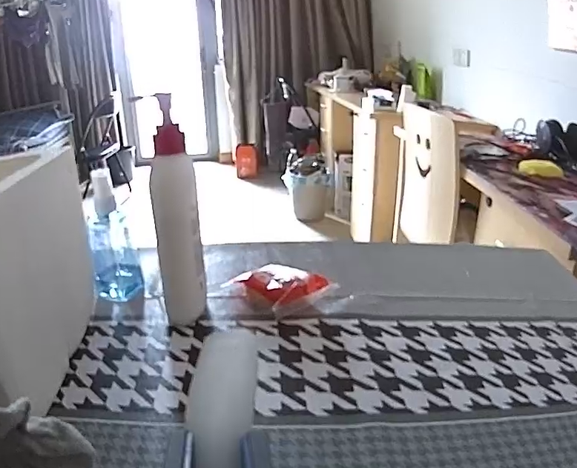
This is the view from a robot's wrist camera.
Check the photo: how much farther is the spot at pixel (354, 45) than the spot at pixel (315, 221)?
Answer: 0.89 m
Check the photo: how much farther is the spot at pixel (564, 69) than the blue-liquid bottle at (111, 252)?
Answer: 0.89 m
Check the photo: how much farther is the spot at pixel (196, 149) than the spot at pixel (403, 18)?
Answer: 1.20 m
